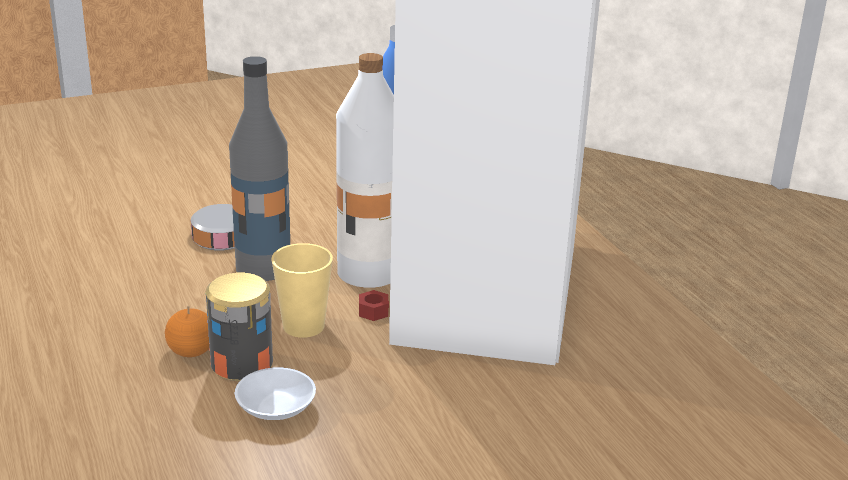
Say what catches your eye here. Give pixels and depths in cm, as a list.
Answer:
- nut [373,305]: 148.1 cm

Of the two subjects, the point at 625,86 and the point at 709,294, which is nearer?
the point at 709,294

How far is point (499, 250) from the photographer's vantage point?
1350mm

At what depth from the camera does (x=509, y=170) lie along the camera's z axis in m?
1.299

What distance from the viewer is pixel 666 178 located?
12.362ft

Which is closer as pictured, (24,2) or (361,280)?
(361,280)

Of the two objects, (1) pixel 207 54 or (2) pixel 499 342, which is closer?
(2) pixel 499 342

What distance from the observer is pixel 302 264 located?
146.4cm

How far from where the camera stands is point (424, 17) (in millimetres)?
1233

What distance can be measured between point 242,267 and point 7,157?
0.566 m

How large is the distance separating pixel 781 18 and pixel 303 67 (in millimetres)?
1738

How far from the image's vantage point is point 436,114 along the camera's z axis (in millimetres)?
1283

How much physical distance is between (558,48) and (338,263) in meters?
0.496

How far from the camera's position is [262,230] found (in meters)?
1.528

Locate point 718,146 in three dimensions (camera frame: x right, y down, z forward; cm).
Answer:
(96.1, -30.5, 376.8)

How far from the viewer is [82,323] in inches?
57.53

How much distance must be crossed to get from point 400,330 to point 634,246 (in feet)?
6.672

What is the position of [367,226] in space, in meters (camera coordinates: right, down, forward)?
(-0.074, -0.018, 1.514)
